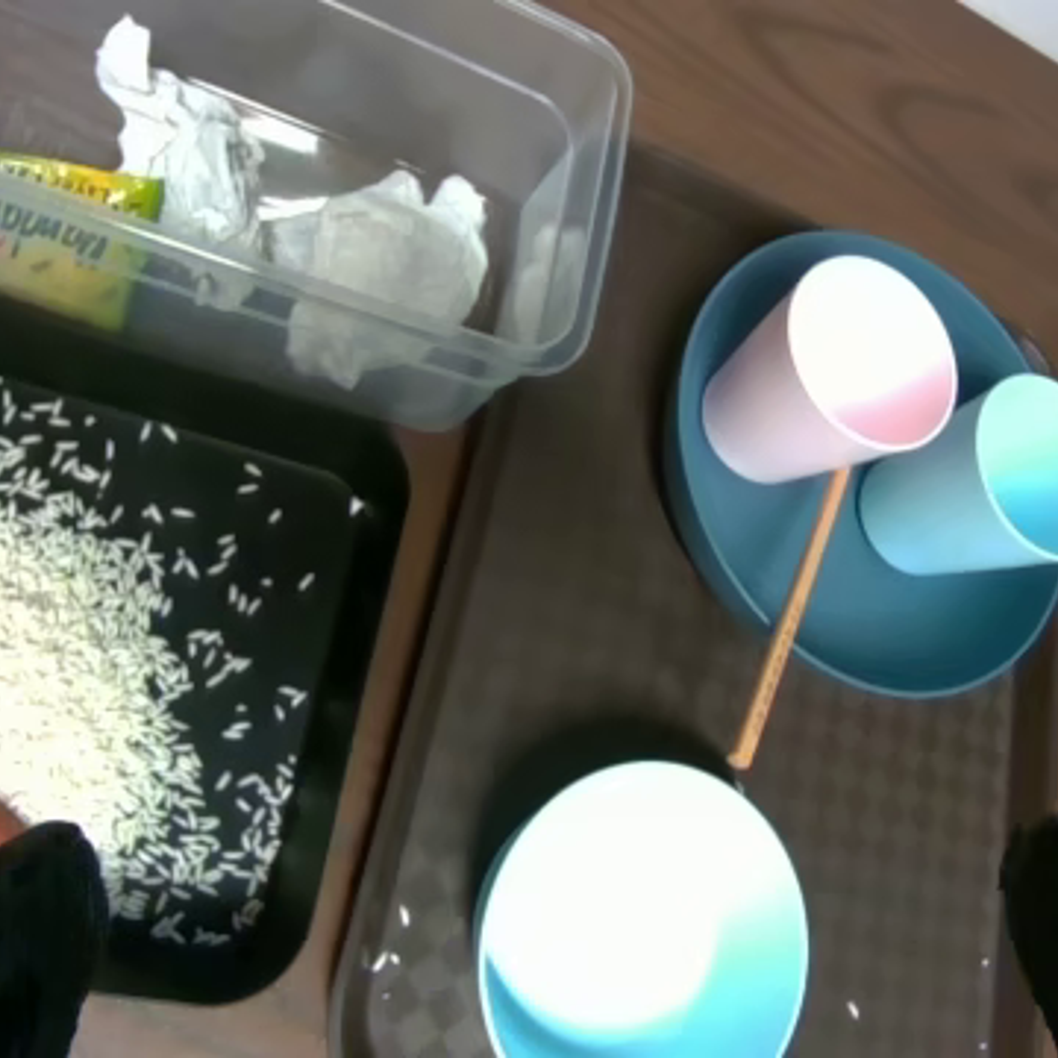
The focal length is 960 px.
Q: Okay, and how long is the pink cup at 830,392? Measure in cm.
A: 9.7cm
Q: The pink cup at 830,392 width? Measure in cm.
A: 6.7cm
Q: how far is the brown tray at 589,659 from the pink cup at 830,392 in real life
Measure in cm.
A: 13.7cm
